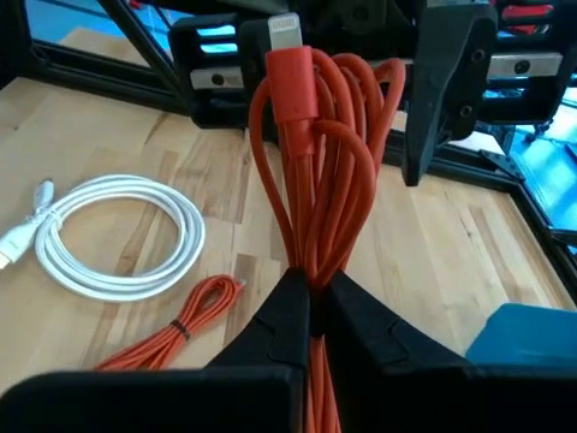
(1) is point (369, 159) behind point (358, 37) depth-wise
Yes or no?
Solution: No.
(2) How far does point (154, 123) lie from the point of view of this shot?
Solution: 49.8cm.
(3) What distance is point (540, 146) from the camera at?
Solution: 314.8cm.
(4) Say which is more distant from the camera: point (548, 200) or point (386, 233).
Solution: Point (548, 200).
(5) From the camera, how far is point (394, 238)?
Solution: 46.3cm.
